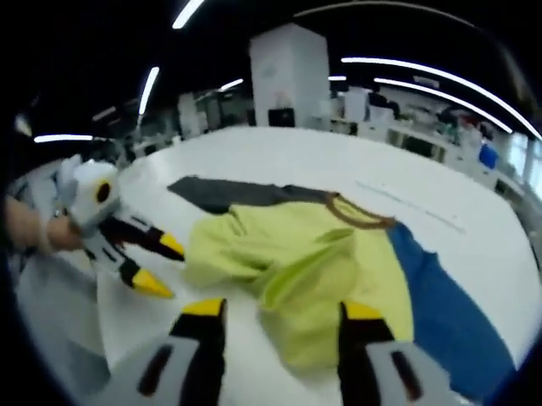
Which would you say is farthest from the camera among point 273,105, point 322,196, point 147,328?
point 273,105

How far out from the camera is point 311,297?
157 mm

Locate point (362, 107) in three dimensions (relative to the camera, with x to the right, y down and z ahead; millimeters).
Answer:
(1096, -1437, 1802)

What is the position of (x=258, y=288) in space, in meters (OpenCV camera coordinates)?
(-0.022, 0.075, 0.179)

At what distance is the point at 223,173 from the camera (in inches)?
19.64

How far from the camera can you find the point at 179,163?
690mm

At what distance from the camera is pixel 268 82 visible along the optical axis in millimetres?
2356

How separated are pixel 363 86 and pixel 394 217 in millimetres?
5100

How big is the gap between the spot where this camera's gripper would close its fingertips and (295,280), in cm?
2.7

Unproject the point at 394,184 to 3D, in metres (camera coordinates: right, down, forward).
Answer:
(0.289, -0.083, 0.373)

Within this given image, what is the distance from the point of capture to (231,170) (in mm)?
513

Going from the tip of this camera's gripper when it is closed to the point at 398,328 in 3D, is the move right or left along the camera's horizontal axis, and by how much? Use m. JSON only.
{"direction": "right", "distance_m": 0.107}

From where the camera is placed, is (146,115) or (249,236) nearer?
(249,236)

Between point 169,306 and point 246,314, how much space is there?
10.1cm

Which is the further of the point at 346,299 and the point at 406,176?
the point at 406,176

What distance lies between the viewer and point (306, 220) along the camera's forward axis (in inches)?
10.93

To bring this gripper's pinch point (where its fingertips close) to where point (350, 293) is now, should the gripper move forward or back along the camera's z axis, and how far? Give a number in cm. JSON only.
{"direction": "forward", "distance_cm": 4.1}

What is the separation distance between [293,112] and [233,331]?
281.8cm

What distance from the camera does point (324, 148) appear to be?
64.6 cm

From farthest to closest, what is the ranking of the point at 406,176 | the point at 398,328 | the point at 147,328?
the point at 406,176
the point at 147,328
the point at 398,328

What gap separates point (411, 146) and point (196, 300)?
3.360 meters

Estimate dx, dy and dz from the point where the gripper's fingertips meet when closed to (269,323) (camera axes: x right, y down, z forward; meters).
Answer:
(-0.020, 0.051, 0.028)

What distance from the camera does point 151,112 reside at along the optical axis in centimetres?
343.5

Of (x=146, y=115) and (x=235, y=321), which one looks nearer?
(x=235, y=321)

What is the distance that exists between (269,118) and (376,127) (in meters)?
1.585

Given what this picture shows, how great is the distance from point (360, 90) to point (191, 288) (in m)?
2.638

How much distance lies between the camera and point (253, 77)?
2466 mm
